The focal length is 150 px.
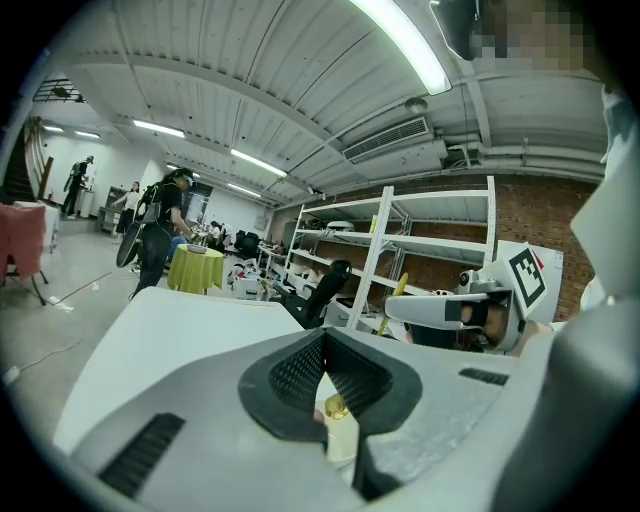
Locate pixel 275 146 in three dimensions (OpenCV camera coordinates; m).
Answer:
(-0.925, -2.198, 2.618)

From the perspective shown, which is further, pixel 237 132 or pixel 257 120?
pixel 237 132

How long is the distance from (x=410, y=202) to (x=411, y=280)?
0.949 meters

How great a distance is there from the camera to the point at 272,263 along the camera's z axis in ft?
15.928

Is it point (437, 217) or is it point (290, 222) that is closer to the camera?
point (437, 217)

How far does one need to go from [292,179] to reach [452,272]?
401.5 cm

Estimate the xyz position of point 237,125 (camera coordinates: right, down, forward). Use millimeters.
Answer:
(-1533, -2376, 2060)

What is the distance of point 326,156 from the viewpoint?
2.626m

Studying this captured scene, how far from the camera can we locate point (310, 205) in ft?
14.192

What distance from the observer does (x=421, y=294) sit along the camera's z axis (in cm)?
106.3

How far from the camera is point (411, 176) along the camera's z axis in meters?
1.828

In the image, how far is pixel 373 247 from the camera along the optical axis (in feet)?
5.030

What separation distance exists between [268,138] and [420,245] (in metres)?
3.094

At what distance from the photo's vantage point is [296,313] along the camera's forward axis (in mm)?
1474

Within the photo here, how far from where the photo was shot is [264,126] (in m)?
2.065

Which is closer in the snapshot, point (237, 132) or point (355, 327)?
point (355, 327)

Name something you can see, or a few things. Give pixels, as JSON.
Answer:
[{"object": "cup", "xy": [342, 440]}, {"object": "spoon", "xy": [335, 408]}]

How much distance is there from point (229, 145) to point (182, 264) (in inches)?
119.12
